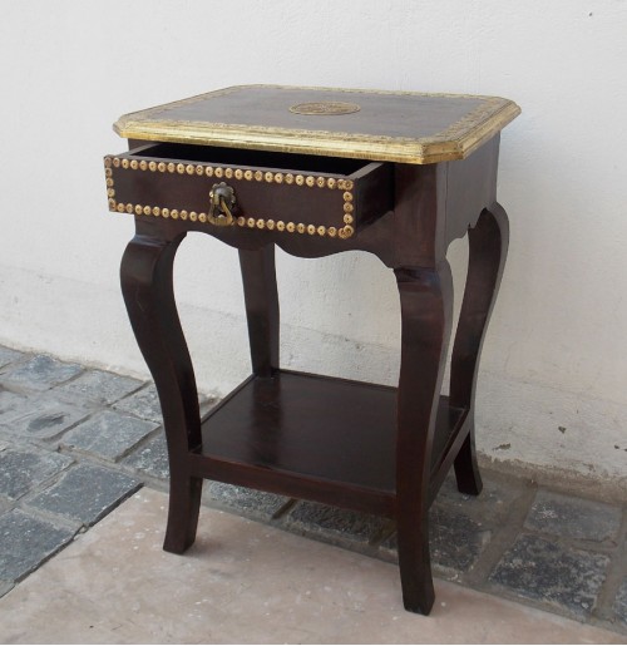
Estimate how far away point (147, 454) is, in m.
2.469
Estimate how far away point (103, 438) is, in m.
2.600
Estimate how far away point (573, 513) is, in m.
2.202
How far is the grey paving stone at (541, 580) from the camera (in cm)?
199.1
